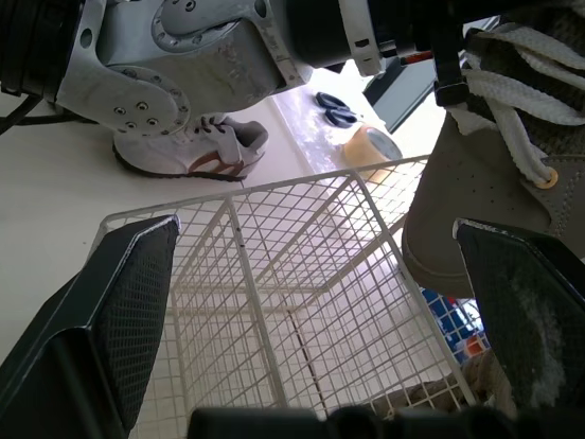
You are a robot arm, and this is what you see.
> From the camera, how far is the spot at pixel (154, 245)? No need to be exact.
Looking through the camera, the spot at pixel (154, 245) is about 8 cm away.
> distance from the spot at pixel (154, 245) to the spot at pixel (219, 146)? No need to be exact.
The 3D distance between the spot at pixel (154, 245) and the spot at pixel (219, 146) comes to 35 cm.
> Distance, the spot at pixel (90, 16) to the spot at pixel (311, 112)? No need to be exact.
A straight line from the spot at pixel (90, 16) to the spot at pixel (311, 112) would be 54 cm long.
